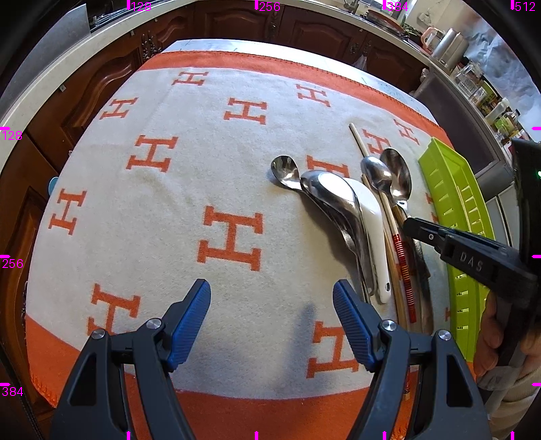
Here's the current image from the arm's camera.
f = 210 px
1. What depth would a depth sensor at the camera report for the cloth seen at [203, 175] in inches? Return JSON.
{"answer_in": 6.6}
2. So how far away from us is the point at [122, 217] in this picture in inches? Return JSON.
{"answer_in": 5.5}
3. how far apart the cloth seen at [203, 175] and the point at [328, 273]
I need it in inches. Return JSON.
{"answer_in": 5.1}
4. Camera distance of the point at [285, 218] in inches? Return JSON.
{"answer_in": 6.5}
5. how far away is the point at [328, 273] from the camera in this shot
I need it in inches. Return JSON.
{"answer_in": 6.1}
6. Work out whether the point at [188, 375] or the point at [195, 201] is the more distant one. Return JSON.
{"answer": "point at [195, 201]"}
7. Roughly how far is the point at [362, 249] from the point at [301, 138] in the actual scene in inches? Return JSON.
{"answer_in": 5.1}
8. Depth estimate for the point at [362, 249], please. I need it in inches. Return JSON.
{"answer_in": 6.0}
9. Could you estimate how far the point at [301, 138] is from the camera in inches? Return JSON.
{"answer_in": 8.0}
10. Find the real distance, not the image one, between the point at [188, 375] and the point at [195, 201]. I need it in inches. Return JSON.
{"answer_in": 5.2}
